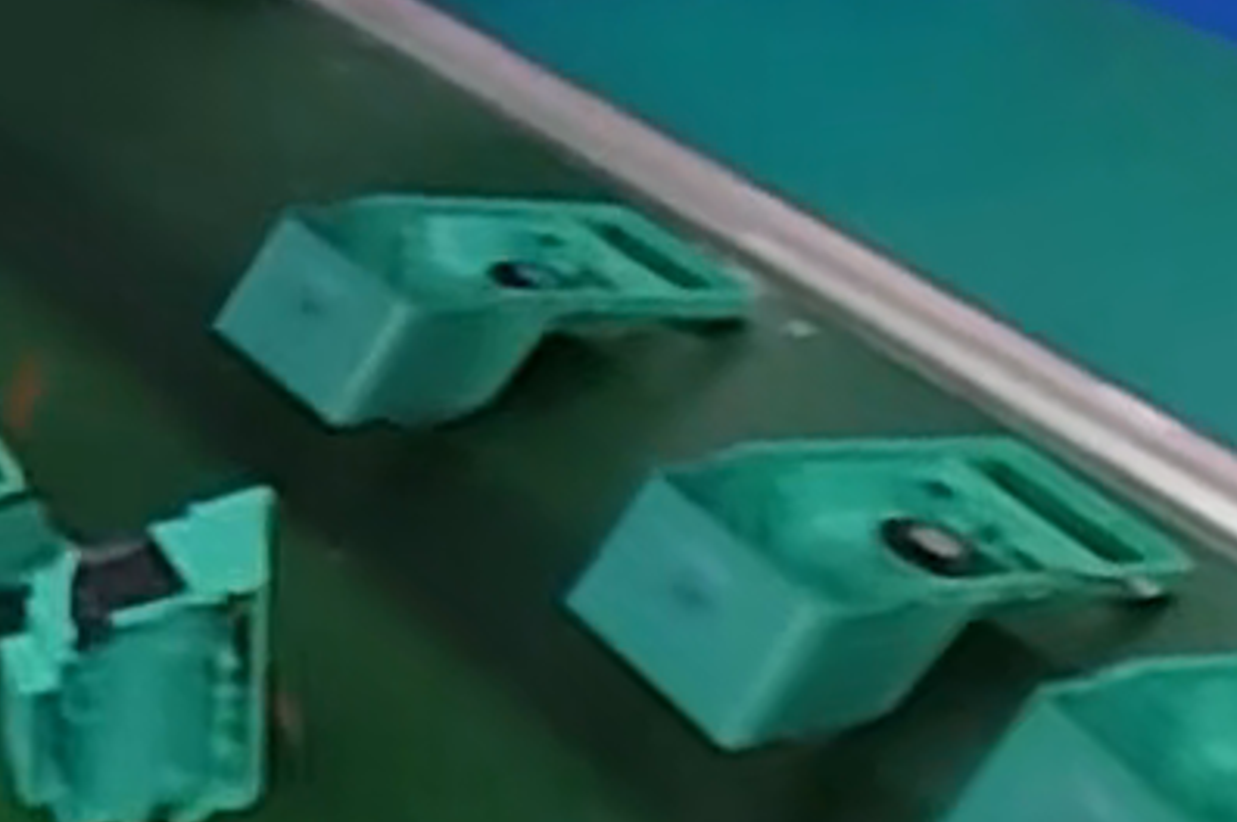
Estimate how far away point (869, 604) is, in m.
0.67
